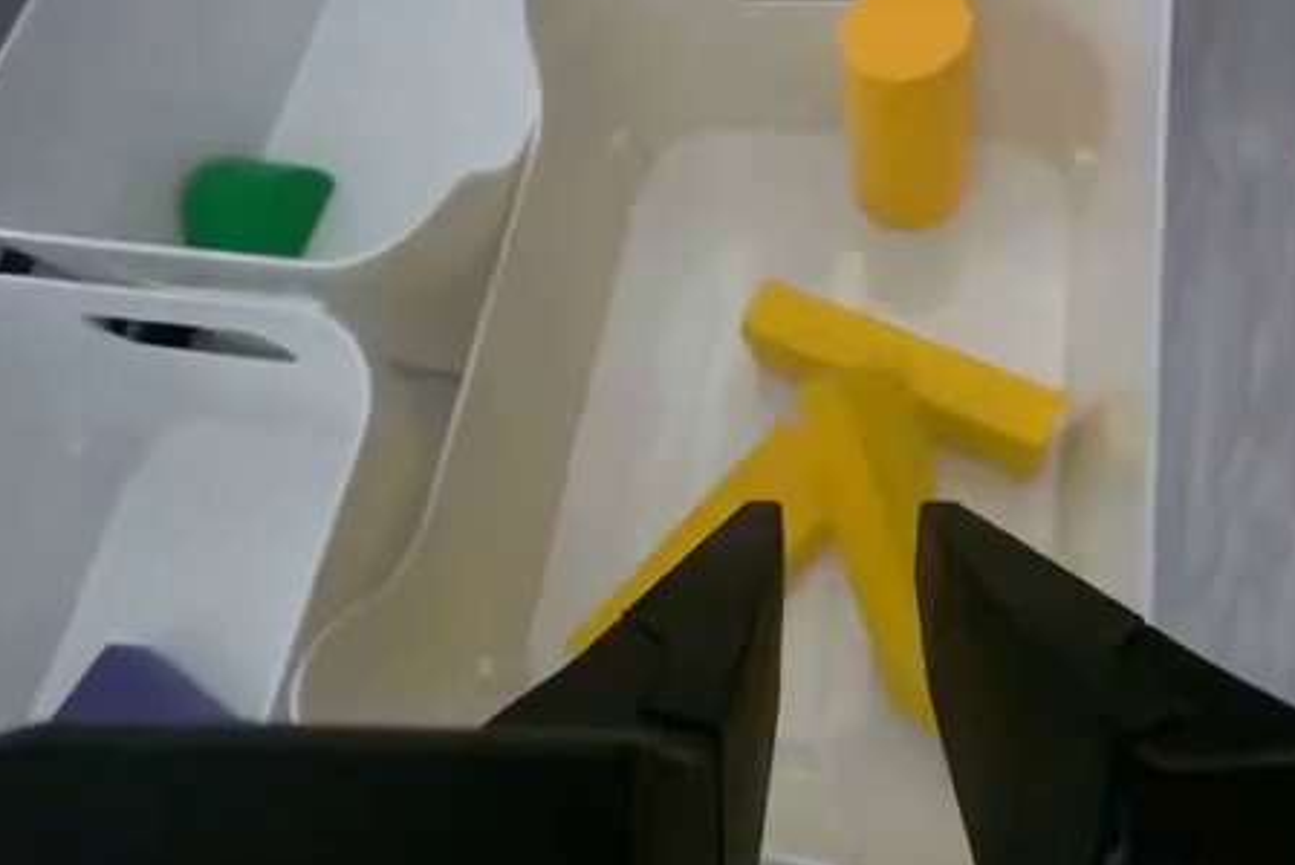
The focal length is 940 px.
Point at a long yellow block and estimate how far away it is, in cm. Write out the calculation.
Location: (995, 412)
Endpoints: (747, 318), (1048, 437)
Size in pixels = √((1048 - 747)² + (437 - 318)²) = 324 px
Actual size ≈ 7.8 cm
Distance = focal length · actual size / size in pixels = 940 · 7.8 / 324 = 22.6 cm
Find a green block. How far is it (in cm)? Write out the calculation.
Location: (255, 201)
Endpoints: (183, 198), (320, 215)
Size in pixels = √((320 - 183)² + (215 - 198)²) = 138 px
Actual size ≈ 4.0 cm
Distance = focal length · actual size / size in pixels = 940 · 4.0 / 138 = 27.2 cm
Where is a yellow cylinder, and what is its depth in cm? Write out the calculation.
Location: (906, 33)
Endpoints: (845, 102), (969, 102)
Size in pixels = 969 - 845 = 124 px
Actual size ≈ 2.8 cm
Distance = focal length · actual size / size in pixels = 940 · 2.8 / 124 = 21.2 cm
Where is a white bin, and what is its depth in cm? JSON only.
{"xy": [686, 203], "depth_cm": 27.2}
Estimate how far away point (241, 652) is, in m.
0.25
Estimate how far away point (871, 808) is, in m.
0.21
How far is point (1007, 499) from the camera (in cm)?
22.5
